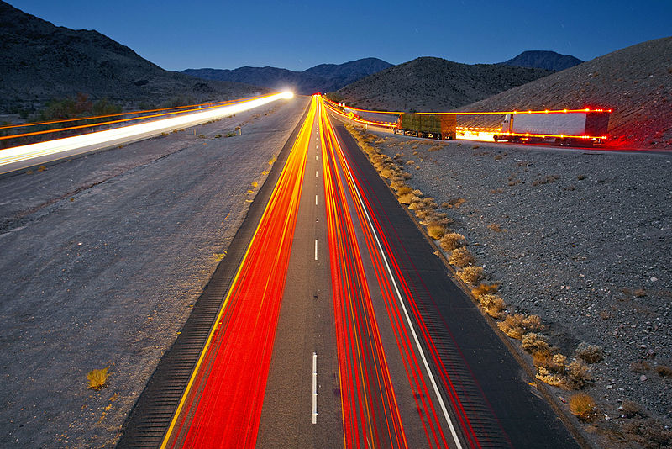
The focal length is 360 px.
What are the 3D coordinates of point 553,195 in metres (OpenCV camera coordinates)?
(13.37, -1.78, 22.02)

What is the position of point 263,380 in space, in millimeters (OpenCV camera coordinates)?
(-2124, 4555, 10453)

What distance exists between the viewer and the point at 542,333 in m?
12.4

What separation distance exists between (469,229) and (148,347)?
17727 mm

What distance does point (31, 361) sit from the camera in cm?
1120

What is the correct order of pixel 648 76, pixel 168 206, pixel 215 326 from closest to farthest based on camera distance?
1. pixel 215 326
2. pixel 168 206
3. pixel 648 76

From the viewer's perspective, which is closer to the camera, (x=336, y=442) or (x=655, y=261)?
(x=336, y=442)

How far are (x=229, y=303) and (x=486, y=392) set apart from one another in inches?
377

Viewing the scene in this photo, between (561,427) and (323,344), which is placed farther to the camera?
(323,344)

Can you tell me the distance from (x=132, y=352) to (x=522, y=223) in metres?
19.8

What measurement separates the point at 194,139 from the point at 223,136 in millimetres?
4400

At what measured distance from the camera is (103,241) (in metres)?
20.3

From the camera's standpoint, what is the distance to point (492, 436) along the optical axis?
8781mm

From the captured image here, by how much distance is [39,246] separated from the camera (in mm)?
19625

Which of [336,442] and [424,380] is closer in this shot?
[336,442]

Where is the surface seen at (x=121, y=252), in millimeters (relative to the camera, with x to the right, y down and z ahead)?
(-11376, 1492, 18953)

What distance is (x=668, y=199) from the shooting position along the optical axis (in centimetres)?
1728

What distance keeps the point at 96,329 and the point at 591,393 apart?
1591cm

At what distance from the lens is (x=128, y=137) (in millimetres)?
51094

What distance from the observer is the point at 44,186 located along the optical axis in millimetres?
30719

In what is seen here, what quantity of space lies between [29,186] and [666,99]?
6012 cm

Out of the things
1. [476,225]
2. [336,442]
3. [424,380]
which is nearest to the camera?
[336,442]

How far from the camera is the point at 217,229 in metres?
21.9
